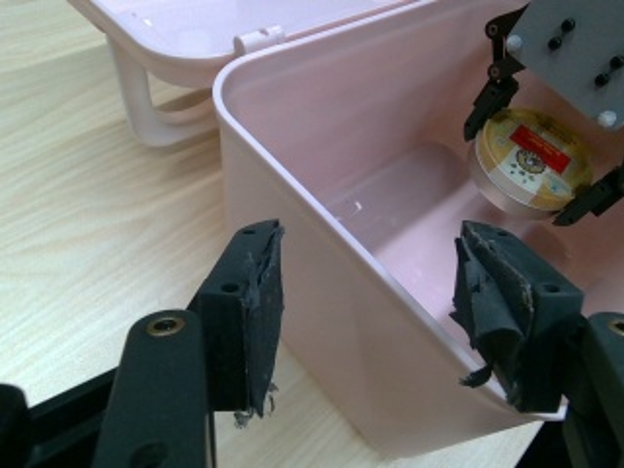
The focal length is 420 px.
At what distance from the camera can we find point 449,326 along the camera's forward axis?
0.822 ft

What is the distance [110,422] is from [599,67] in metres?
0.223

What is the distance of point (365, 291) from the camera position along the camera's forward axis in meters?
0.129

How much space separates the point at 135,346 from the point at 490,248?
0.234ft

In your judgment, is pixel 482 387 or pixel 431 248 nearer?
pixel 482 387

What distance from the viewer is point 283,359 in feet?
0.741

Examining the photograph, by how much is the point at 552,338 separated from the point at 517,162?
7.44 inches

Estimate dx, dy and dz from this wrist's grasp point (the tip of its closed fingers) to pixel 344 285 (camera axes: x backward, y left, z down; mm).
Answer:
(-27, 5, 10)

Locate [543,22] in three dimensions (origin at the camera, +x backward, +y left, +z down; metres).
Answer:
(-0.194, -0.110, -0.101)

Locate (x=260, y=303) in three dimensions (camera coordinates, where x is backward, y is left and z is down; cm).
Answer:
(-8.2, 1.0, 1.3)

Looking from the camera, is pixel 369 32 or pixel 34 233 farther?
pixel 34 233

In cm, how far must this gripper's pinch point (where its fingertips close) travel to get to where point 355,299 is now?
2.8

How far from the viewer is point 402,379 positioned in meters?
0.141

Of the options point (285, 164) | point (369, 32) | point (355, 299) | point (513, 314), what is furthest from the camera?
point (285, 164)

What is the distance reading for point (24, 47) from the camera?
1.077ft

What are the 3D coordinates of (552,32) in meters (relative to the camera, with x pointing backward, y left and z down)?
(-0.192, -0.114, -0.095)

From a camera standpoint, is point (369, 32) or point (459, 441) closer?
point (459, 441)

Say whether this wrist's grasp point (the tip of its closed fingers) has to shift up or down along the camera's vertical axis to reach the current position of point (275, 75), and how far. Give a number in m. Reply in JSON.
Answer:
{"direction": "up", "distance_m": 0.073}

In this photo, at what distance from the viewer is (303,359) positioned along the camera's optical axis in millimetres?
217

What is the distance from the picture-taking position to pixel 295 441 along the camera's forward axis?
206 mm

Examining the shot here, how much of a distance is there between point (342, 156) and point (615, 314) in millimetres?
211

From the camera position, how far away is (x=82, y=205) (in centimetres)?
26.1

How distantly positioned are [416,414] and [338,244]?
0.233 feet

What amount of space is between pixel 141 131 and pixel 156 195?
4.0 centimetres

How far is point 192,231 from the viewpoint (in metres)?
0.263

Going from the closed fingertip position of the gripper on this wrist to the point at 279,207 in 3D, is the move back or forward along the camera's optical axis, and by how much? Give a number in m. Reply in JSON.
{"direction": "forward", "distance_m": 0.033}

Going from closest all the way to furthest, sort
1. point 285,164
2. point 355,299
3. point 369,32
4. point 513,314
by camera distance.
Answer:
1. point 513,314
2. point 355,299
3. point 369,32
4. point 285,164
